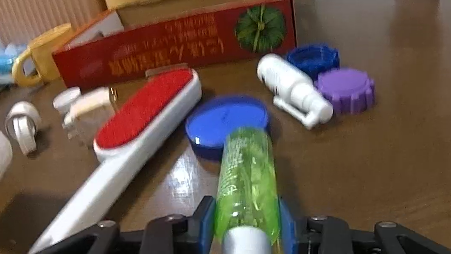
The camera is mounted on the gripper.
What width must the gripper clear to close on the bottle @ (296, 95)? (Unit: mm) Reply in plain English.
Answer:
Width-wise, the bottle @ (296, 95) comes in at 35 mm.
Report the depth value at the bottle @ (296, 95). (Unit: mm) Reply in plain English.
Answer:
The bottle @ (296, 95) has a depth from the camera of 246 mm.
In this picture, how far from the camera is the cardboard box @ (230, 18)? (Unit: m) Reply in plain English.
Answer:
Seen from the camera, the cardboard box @ (230, 18) lies at a depth of 0.332 m.
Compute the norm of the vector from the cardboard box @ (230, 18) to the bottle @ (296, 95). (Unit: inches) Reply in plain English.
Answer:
Between the cardboard box @ (230, 18) and the bottle @ (296, 95), the distance is 5.5 in.
